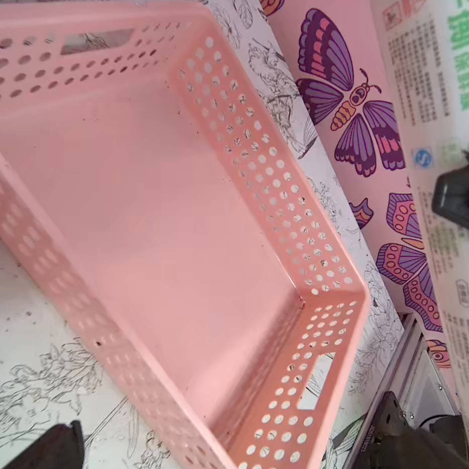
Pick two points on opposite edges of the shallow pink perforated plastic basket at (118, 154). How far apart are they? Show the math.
True size ~ 24.7 cm
Opposite edges: (56, 307), (279, 132)
Size in pixels = sqrt((279 - 56)**2 + (307 - 132)**2) = 283 px
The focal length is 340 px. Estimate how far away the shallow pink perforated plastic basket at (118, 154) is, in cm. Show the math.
Distance from the camera = focal length * true size / size in pixels = 340 * 24.7 / 283 = 29.7 cm
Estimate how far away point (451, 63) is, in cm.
13.1
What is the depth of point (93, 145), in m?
0.29
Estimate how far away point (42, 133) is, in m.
0.26
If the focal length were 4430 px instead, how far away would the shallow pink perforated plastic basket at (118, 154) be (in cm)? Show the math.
Distance from the camera = focal length * true size / size in pixels = 4430 * 24.7 / 283 = 386.6 cm
